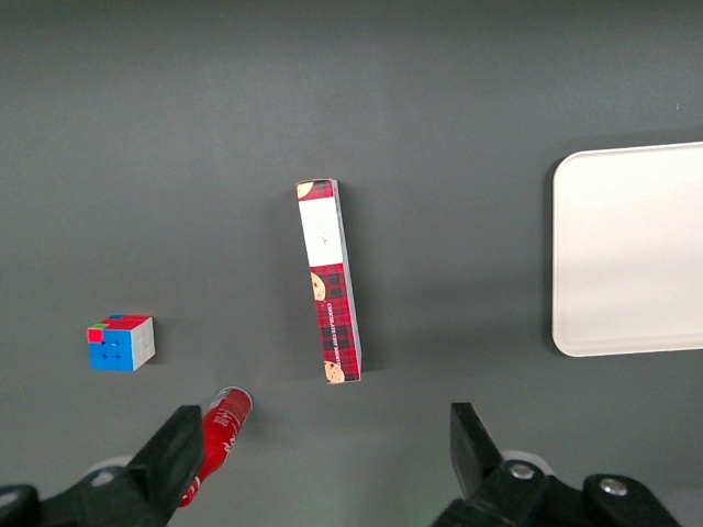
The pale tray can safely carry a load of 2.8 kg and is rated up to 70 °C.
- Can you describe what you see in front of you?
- A puzzle cube, a long narrow box, a red container partly behind a gripper finger and a pale tray lie on a grey surface, with two black gripper fingers at the bottom.
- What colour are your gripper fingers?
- Black
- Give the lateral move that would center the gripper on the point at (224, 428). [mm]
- left by 137 mm
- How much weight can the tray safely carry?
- 2.8 kg
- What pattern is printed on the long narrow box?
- Plaid, or tartan
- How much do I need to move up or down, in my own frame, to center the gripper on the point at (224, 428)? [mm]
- down by 185 mm
